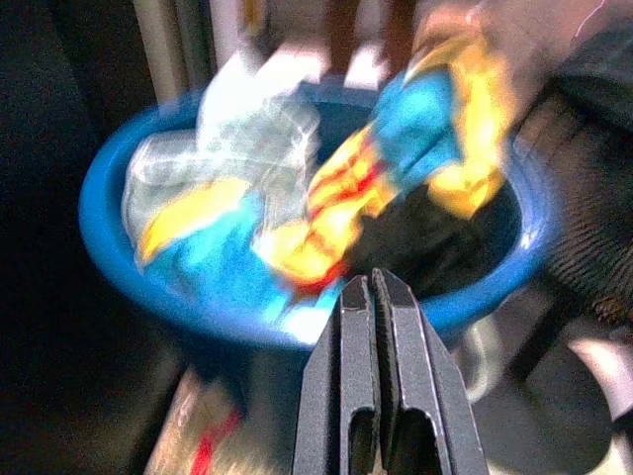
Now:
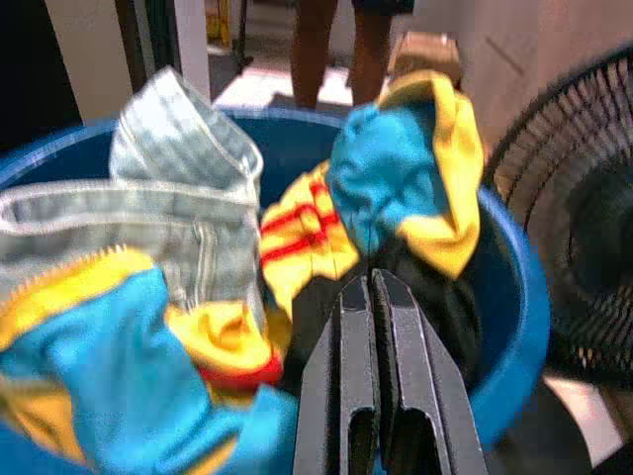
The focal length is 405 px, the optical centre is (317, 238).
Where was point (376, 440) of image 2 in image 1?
on the gripper
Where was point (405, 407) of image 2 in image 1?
on the gripper
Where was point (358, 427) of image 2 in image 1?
on the gripper
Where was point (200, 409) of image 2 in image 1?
hidden
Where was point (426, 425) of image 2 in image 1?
on the gripper
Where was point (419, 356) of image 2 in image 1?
on the gripper
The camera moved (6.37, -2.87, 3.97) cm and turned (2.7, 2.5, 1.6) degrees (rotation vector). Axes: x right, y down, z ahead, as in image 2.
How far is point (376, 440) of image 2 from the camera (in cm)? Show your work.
In image 1: it moves with the camera, so can't triangulate
Estimated depth ~ 7.4 cm
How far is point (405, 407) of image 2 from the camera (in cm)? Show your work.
In image 1: it moves with the camera, so can't triangulate
Estimated depth ~ 6.8 cm
